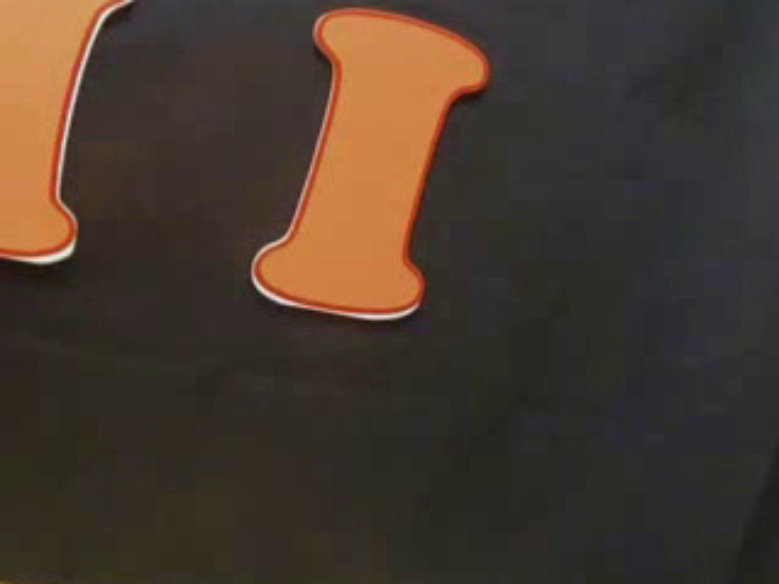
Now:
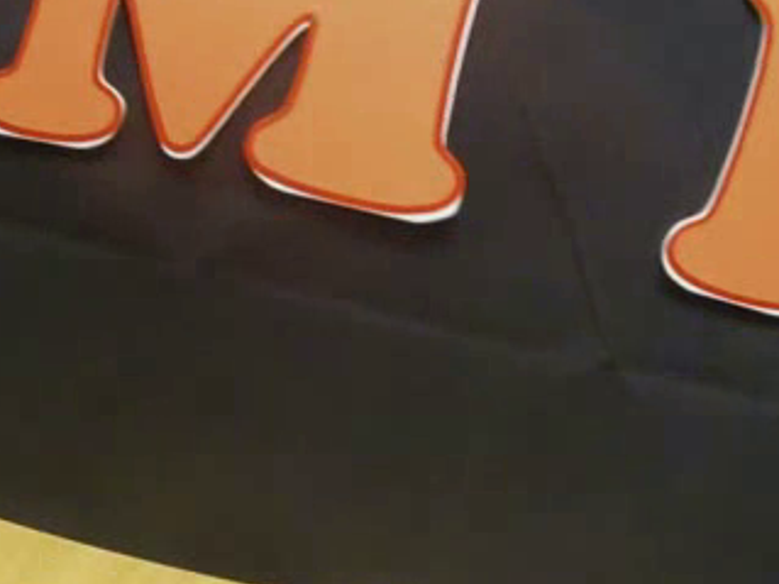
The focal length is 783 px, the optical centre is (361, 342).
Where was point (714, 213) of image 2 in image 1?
[294, 237]
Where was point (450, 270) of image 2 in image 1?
[81, 299]
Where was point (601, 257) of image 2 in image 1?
[206, 280]
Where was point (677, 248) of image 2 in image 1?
[264, 268]
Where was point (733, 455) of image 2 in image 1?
[345, 439]
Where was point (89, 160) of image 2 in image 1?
out of view
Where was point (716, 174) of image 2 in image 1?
[294, 204]
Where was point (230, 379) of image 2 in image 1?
out of view
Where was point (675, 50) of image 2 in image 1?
[257, 100]
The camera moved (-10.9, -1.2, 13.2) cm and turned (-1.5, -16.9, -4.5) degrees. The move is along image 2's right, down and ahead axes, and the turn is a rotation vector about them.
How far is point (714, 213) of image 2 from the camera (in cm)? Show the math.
In image 1: (294, 237)
Lens distortion: too large to triangulate
Depth by eye ~ 52.0 cm
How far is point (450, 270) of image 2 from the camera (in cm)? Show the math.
In image 1: (81, 299)
Lens distortion: too large to triangulate
Depth by eye ~ 54.1 cm
